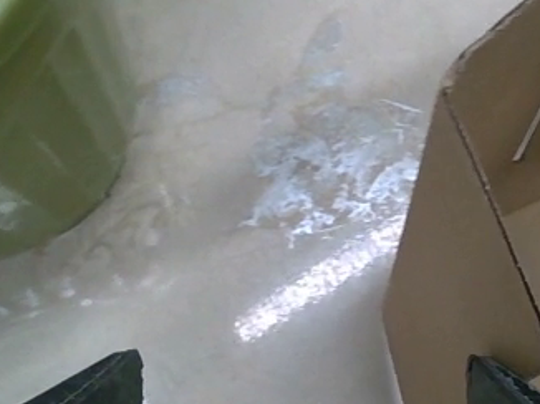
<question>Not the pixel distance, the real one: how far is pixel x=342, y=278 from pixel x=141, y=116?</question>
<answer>12.3 cm</answer>
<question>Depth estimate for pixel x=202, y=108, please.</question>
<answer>32.0 cm</answer>
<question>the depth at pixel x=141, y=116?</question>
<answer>31.9 cm</answer>
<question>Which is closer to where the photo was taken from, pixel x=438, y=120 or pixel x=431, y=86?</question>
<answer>pixel x=438, y=120</answer>
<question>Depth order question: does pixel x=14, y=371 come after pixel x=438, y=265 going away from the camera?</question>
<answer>yes</answer>
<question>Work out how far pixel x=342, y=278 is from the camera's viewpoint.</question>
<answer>29.3 cm</answer>
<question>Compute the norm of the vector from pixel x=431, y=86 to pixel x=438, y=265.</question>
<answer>17.7 cm</answer>
